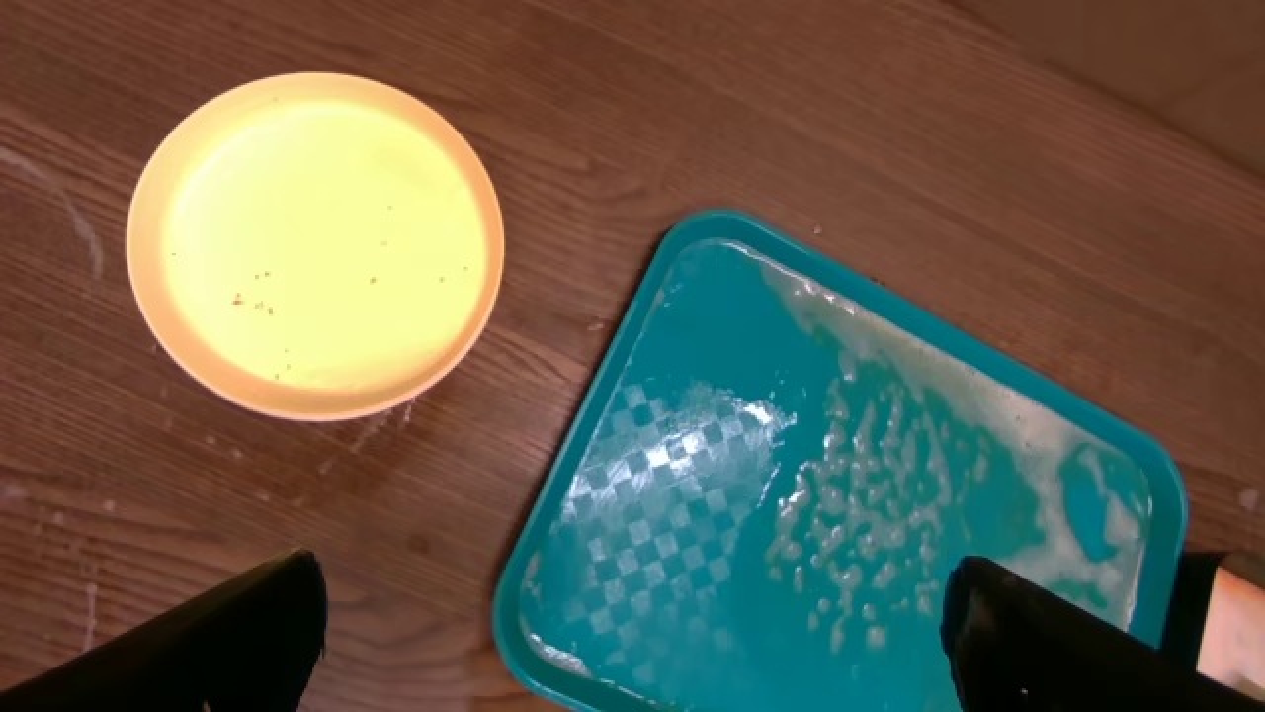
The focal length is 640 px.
will need to grip the yellow plate seen at (319, 244), how wide is it
[centimetres] No need to be exact. Format: JSON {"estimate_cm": 19}
